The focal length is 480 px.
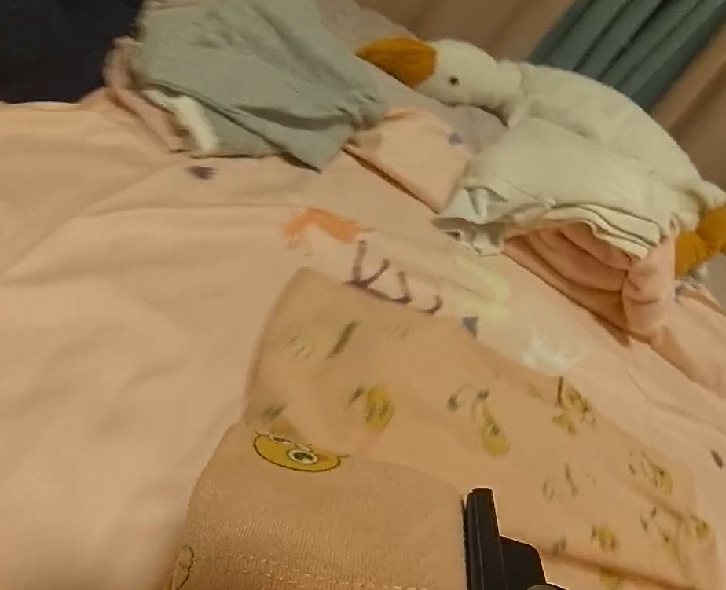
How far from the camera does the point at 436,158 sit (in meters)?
0.547

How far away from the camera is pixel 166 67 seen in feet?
1.345

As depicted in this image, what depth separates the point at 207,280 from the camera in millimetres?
287

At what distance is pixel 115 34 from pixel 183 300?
33.7 cm

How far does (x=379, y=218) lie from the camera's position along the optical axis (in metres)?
0.460

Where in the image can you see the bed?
[31,281]

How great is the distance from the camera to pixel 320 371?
25.3 cm

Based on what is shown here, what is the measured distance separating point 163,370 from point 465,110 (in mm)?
746

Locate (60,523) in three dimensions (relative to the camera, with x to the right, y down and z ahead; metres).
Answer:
(-0.123, 0.079, 0.147)

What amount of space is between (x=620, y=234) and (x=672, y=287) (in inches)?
3.90

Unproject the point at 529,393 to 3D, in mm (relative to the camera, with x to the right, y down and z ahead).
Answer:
(121, 71, 331)

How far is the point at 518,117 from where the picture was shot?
841 millimetres

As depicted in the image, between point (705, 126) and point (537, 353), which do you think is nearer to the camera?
point (537, 353)

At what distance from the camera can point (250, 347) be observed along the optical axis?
26.3cm

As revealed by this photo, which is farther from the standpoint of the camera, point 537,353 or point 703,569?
point 537,353

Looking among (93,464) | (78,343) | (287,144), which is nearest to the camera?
(93,464)

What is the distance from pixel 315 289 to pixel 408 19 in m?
1.168

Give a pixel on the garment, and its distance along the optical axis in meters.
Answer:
(463, 438), 0.260 meters

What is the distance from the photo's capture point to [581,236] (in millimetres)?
487
